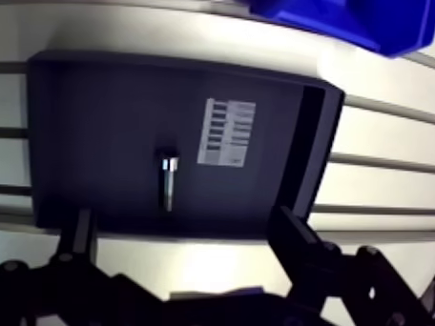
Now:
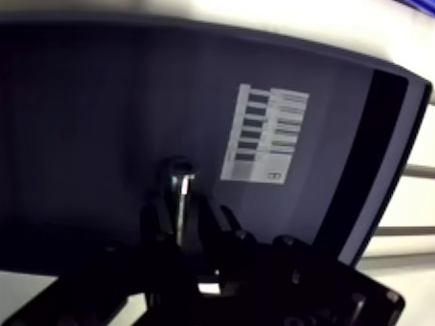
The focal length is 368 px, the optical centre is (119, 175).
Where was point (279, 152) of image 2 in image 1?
[238, 144]
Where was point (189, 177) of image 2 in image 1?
[175, 159]
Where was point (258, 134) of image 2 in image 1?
[221, 132]
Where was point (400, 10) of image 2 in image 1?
[326, 41]
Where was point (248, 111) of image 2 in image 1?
[213, 116]
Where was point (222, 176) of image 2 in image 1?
[198, 161]
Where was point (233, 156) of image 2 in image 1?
[205, 147]
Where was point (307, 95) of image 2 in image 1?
[254, 104]
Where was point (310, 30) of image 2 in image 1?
[256, 61]
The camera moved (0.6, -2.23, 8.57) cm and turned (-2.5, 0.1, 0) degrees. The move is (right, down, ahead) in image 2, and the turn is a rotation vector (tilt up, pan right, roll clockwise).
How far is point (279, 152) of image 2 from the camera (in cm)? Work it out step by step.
In image 1: (238, 144)
Lens distortion: too large to triangulate
Depth ≈ 16.9 cm
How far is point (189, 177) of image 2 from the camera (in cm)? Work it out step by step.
In image 1: (175, 159)
Lens distortion: small
Corrected for the turn = (175, 159) rotated by (2.5, -0.1, 0) degrees = (175, 143)
Parallax in y = 143 - 177 = -34 px
Pixels from centre = 143 - 175 = -32 px
Depth = (focal length × move down - pixels from centre × move ahead) / parallax = (368 × (-2.23) - (-32) × 8.57) / (-34) = (-820.64 - (-274.24)) / (-34) = -546.4 / (-34) = 16.1 cm
